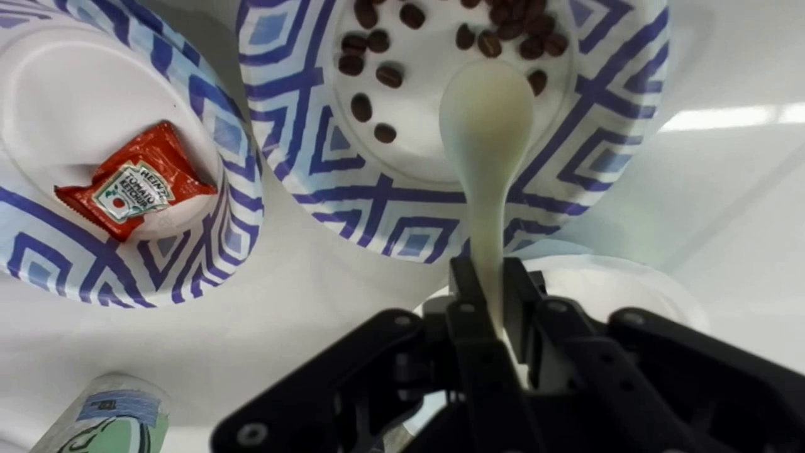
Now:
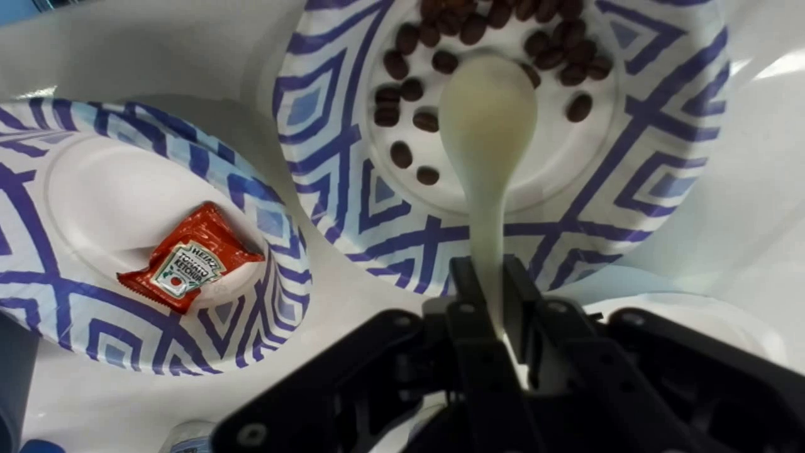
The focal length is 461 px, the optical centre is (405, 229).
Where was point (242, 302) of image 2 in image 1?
[187, 237]
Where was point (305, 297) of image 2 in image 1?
[255, 228]
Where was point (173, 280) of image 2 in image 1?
[116, 202]
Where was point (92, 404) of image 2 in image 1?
[5, 344]
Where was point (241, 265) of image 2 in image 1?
[191, 197]
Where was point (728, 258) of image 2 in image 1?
[667, 247]
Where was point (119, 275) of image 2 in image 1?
[57, 189]
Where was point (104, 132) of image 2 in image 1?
[63, 5]
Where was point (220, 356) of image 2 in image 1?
[155, 288]
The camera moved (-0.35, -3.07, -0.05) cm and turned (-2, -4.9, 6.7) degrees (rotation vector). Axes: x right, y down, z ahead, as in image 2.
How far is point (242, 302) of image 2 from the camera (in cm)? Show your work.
Same point in image 1: (187, 237)
Lens distortion: small
With the camera's turn undone = (187, 237) rotated by (2, 4.9, -6.7) degrees = (235, 243)
Shift in y = 243 - 302 = -59 px
Pixels from centre = 243 - 229 = 14 px
Depth = (focal length * move down - pixels from centre * move ahead) / shift = (461 * (-3.07) - 14 * (-0.05)) / (-59) = (-1415.27 - (-0.7)) / (-59) = -1414.57 / (-59) = 24.0 cm
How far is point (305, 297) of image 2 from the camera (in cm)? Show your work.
Same point in image 1: (255, 228)
Lens distortion: small
With the camera's turn undone = (255, 228) rotated by (2, 4.9, -6.7) degrees = (297, 227)
Shift in y = 227 - 297 = -70 px
Pixels from centre = 227 - 229 = -2 px
Depth = (focal length * move down - pixels from centre * move ahead) / shift = (461 * (-3.07) - (-2) * (-0.05)) / (-70) = (-1415.27 - 0.1) / (-70) = -1415.37 / (-70) = 20.2 cm
